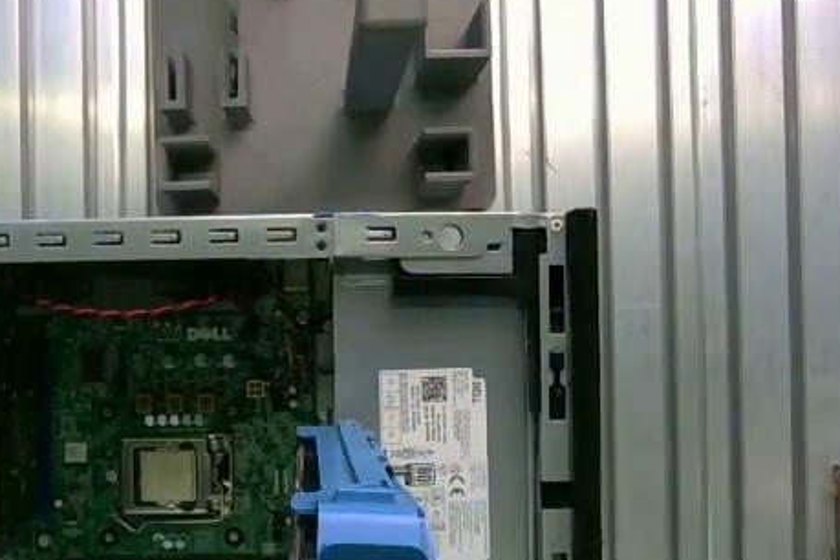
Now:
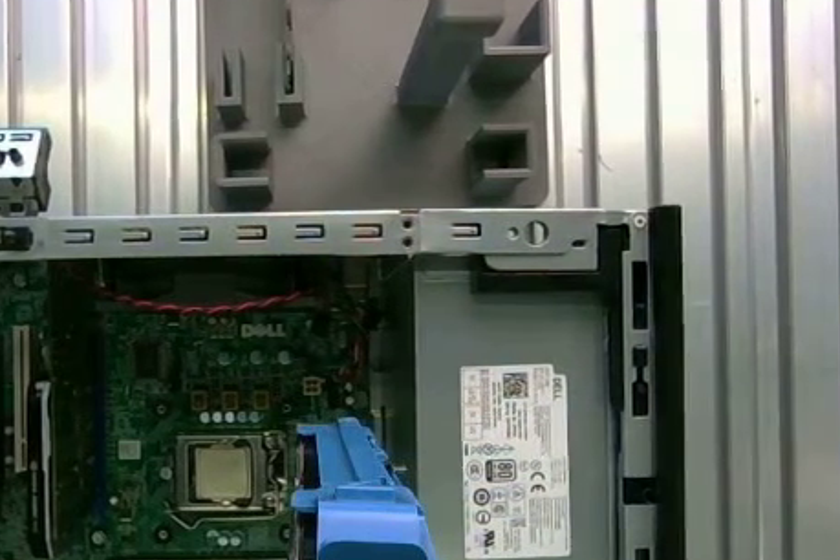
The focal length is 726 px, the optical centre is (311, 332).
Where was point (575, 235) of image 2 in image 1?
[490, 238]
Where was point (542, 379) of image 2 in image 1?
[461, 383]
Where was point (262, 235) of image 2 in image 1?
[176, 239]
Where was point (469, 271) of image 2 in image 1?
[387, 275]
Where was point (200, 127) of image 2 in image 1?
[148, 130]
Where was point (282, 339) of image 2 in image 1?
[227, 342]
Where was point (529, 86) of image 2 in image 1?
[477, 89]
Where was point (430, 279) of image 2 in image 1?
[350, 282]
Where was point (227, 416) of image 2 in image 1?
[172, 419]
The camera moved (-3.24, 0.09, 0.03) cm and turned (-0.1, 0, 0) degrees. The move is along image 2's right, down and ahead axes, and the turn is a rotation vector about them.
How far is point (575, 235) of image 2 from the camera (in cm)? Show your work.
Same point in image 1: (490, 238)
Lens distortion: small
With the camera's turn undone = (490, 238) rotated by (0.1, 0, 0) degrees = (490, 237)
Shift in x = 490 - 575 = -85 px
Pixels from centre = 490 - 311 = 179 px
Depth = (focal length * move right - pixels from centre * move ahead) / shift = (726 * (-3.24) - 179 * 0.03) / (-85) = (-2352.24 - 5.37) / (-85) = -2357.61 / (-85) = 27.7 cm
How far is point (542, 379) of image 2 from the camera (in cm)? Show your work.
Same point in image 1: (461, 383)
Lens distortion: small
With the camera's turn undone = (461, 383) rotated by (0.1, 0, 0) degrees = (461, 382)
Shift in x = 461 - 542 = -81 px
Pixels from centre = 461 - 311 = 150 px
Depth = (focal length * move right - pixels from centre * move ahead) / shift = (726 * (-3.24) - 150 * 0.03) / (-81) = (-2352.24 - 4.5) / (-81) = -2356.74 / (-81) = 29.1 cm
